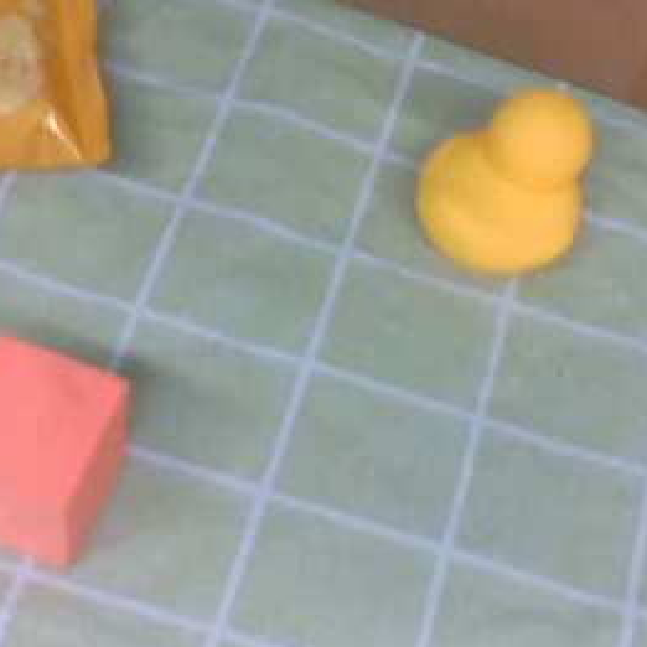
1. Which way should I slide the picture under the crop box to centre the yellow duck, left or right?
left
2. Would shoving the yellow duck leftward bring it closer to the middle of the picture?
yes
